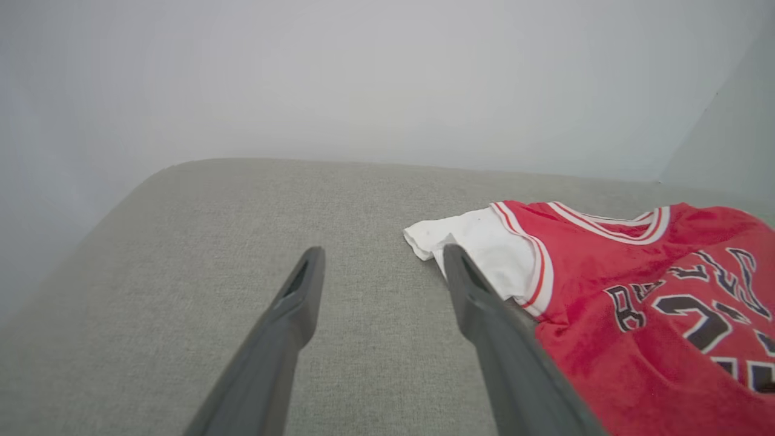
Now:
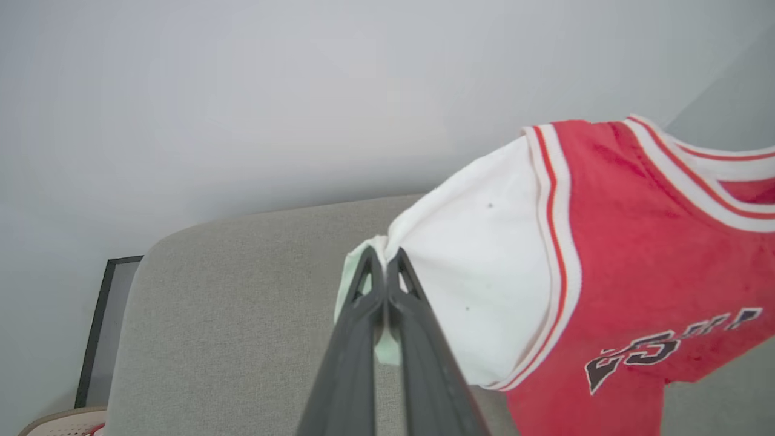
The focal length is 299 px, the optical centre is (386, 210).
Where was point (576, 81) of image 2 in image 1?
[576, 55]
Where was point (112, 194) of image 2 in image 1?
[150, 134]
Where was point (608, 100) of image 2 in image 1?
[610, 83]
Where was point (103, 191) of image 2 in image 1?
[143, 128]
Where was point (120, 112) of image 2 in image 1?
[191, 34]
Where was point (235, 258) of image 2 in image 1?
[249, 164]
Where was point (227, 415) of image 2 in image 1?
[195, 266]
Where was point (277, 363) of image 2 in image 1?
[270, 230]
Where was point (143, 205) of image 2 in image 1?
[172, 155]
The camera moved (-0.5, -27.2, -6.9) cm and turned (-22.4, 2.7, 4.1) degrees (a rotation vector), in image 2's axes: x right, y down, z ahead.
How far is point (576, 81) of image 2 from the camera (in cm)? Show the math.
In image 1: (576, 55)
Lens distortion: small
Corrected for the turn = (576, 55) rotated by (22.4, -2.7, -4.1) degrees = (603, -154)
Disparity in y = -154 - 81 = -235 px
Pixels from centre = -154 - 210 = -364 px
Depth = (focal length × move down - pixels from centre × move ahead) / disparity = (299 × (-27.2) - (-364) × (-6.9)) / (-235) = (-8132.8 - 2511.6) / (-235) = -10644.4 / (-235) = 45.3 cm
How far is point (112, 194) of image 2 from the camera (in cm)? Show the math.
In image 1: (150, 134)
Lens distortion: too large to triangulate
Depth by eye ≈ 50.0 cm
